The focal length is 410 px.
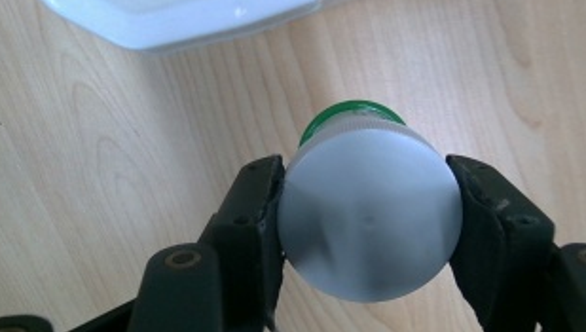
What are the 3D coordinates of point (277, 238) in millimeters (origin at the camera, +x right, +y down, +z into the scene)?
(-3, 16, 90)

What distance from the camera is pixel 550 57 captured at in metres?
0.200

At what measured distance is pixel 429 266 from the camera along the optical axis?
8.7 centimetres

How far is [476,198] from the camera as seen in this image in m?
0.081

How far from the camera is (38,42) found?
0.214 m

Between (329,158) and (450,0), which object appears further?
(450,0)

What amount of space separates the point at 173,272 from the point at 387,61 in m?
0.168

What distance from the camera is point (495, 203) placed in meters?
0.075

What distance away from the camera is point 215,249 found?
0.075 meters

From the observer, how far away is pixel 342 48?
20.5cm

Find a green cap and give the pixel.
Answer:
[359,107]

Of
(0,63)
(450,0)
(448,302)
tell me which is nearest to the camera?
(450,0)

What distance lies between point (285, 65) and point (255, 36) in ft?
0.066

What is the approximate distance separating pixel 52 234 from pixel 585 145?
0.979 ft

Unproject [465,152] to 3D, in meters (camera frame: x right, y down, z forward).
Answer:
(0.094, -0.007, 0.216)

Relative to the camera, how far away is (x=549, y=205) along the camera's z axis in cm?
22.0

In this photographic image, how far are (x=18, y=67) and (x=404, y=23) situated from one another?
19.4cm

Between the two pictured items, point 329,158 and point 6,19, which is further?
point 6,19
